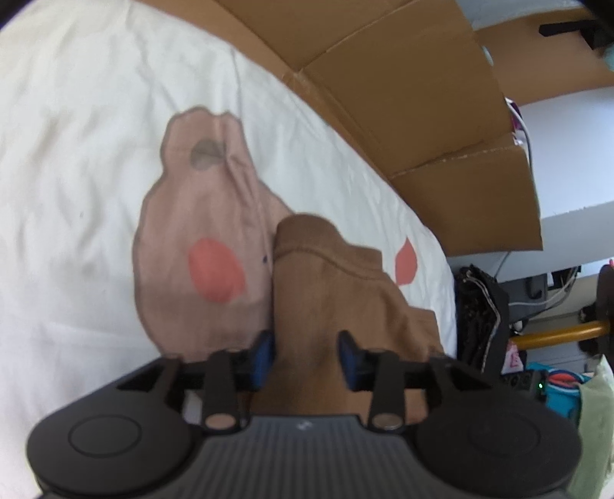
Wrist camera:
Query: Along the viewing direction, how far away is the brown garment at pixel (325, 291)? [centimeters] Format: JSON
Result: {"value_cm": 17.2}
Query: camera to the cream bedsheet at pixel (76, 134) distance pls
[centimeters] Format: JSON
Result: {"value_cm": 9.5}
Query: what is distance of the spot at pixel (145, 138) to the camera
[centimeters] Format: JSON
Result: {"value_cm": 12.6}
Query: I'd like the distance from the camera to the spot at pixel (458, 62). [centimeters] Format: JSON
Result: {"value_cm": 21.1}
Query: How far back from the lens is the spot at pixel (396, 220)? [centimeters] Format: JSON
Result: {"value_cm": 35.1}
